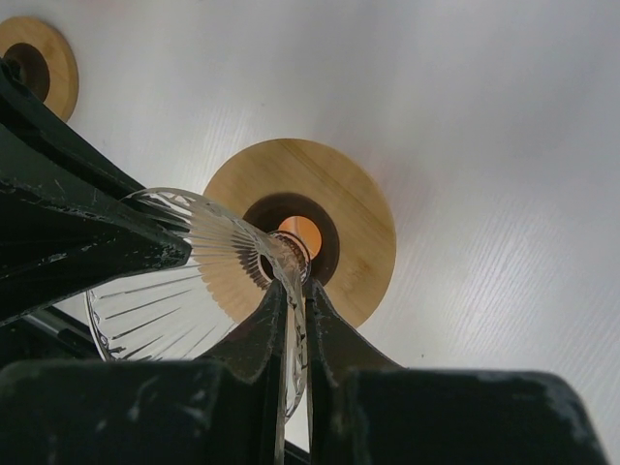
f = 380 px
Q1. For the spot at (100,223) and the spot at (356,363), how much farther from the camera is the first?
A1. 4.4 cm

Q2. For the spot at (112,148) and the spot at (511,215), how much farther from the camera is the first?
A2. 9.6 cm

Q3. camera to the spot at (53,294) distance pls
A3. 12.8 cm

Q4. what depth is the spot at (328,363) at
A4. 7.1 cm

